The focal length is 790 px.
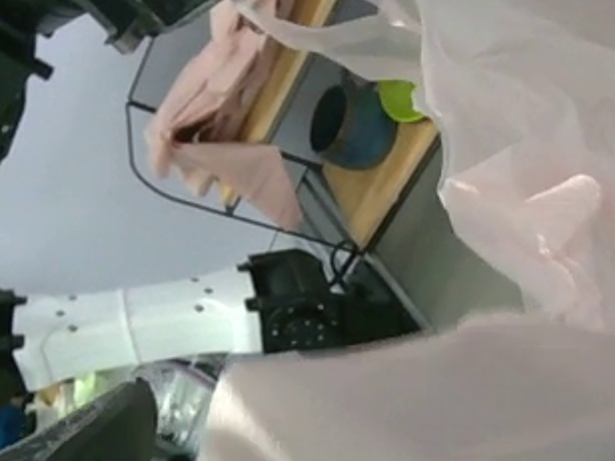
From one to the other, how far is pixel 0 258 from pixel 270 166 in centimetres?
39.7

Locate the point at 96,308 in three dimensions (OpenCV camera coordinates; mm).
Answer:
(-167, 63, 632)

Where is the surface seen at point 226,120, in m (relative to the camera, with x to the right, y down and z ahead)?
(-0.070, -0.096, 0.705)

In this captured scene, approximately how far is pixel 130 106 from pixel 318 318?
37.2cm

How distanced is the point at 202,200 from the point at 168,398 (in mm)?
312

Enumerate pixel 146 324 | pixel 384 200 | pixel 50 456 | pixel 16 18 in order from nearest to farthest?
pixel 50 456, pixel 16 18, pixel 146 324, pixel 384 200

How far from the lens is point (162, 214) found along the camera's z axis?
96.4cm

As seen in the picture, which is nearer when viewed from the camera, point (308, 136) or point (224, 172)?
point (224, 172)

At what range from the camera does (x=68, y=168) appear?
2.957 ft

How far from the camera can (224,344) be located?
0.652 m

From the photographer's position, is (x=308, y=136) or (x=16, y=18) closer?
(x=16, y=18)

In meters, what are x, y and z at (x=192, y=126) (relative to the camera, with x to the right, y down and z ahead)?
(-0.101, -0.091, 0.712)

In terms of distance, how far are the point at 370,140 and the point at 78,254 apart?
0.395 metres

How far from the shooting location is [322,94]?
0.811 metres

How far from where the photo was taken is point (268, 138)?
0.704 metres

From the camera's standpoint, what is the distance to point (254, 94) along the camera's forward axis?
0.693m

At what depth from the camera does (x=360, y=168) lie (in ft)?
2.669

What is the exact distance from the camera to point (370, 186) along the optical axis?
2.689ft

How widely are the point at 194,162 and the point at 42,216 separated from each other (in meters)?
0.284

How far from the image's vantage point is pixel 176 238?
0.984 m

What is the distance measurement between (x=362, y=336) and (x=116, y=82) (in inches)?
15.78

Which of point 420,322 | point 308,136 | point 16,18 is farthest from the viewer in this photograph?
point 308,136

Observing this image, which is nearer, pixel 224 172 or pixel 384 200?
pixel 224 172
